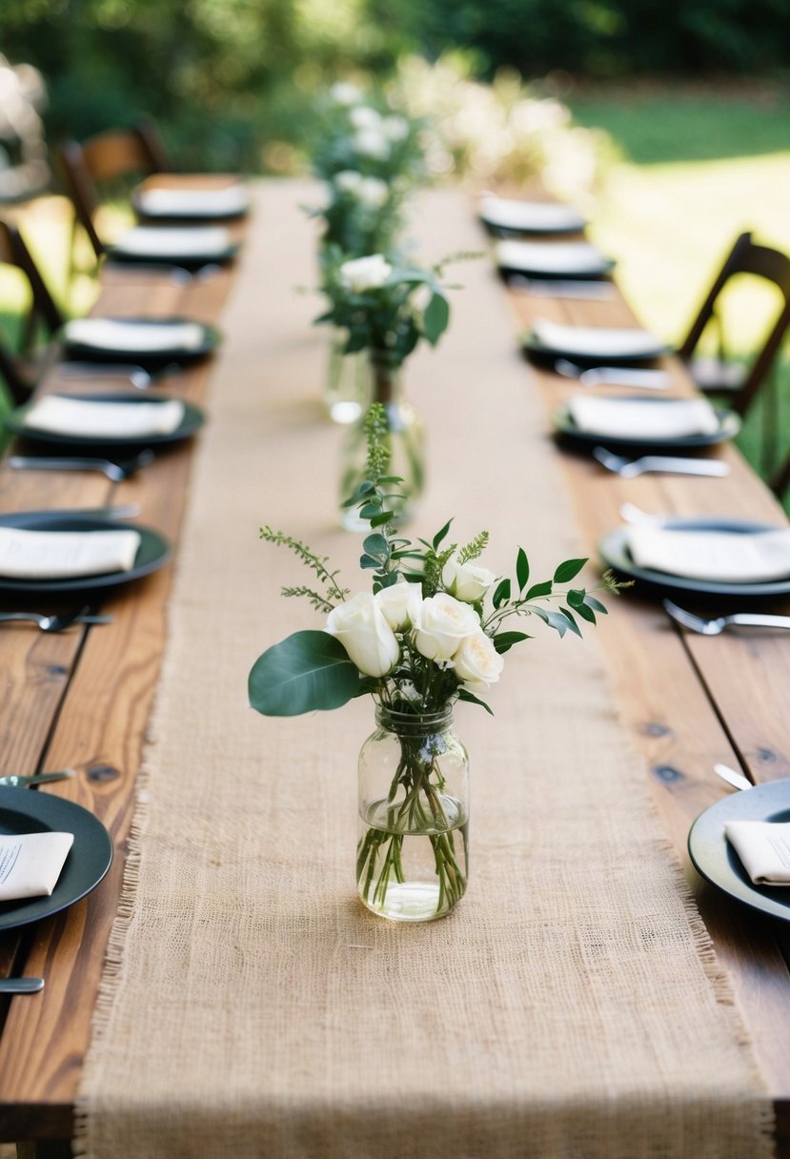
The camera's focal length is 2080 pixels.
How far does the camera sit from the floral arrangement at pixel (x=409, y=661)? [meters]
1.83 meters

Distance of the silver fork at pixel (x=84, y=464) relative to the floral arrangement at pixel (x=409, y=661)? [meters]
0.99 meters

How far away from the viewer does the silver fork at pixel (x=84, y=464) sit? [meters]
2.71 meters

How much distance separates the camera from the white folded napkin at pixel (x=103, y=417)? [meters]
2.80 meters

Guess how far the glass mason jar vase at pixel (x=413, y=817) is from the lens. [meters]
1.89 meters

